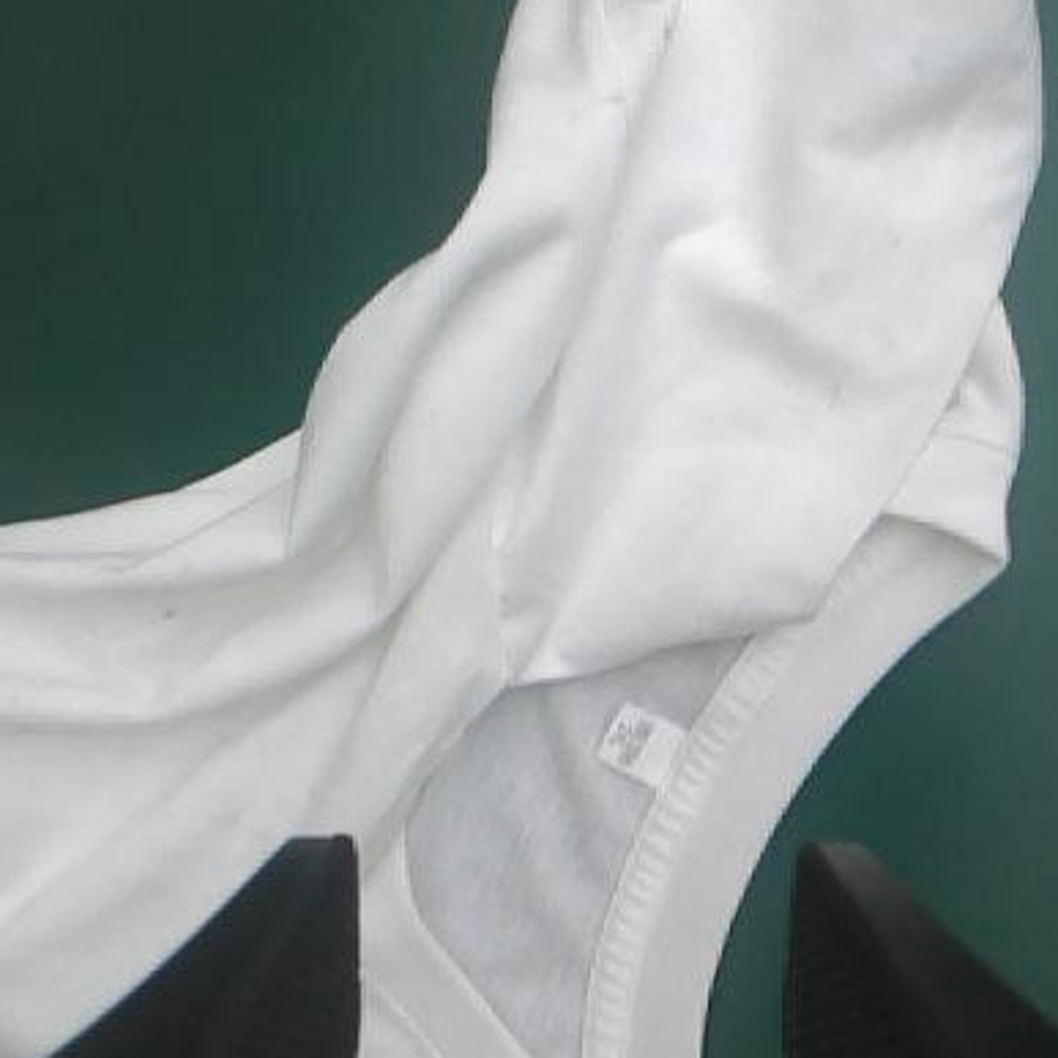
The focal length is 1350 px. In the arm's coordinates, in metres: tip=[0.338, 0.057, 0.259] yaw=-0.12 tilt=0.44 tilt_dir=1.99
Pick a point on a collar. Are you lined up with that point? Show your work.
Collar: pixel (698, 810)
Going straight down, the gripper lands at: (748, 741)
Offset right in the image ~ -0.010 m
Offset up in the image ~ -0.015 m
Image right, in the arm's axes = (cos(yaw), sin(yaw)) = (cos(-0.12), sin(-0.12)) = (0.993, -0.120)
Image up, in the arm's axes = (-sin(yaw), cos(yaw)) = (0.120, 0.993)
Move = offset right * image right + offset up * image up = -0.010 * (0.993, -0.120) + (-0.015) * (0.120, 0.993) = (-0.012, -0.014) m
Goal = tip + move = (0.338, 0.057) + (-0.012, -0.014) = (0.326, 0.043) m
Length of the move = sqrt((-0.012)**2 + (-0.014)**2) = 0.018 m
Lined up (within 0.02 m)? 0.018 < 0.02, so yes
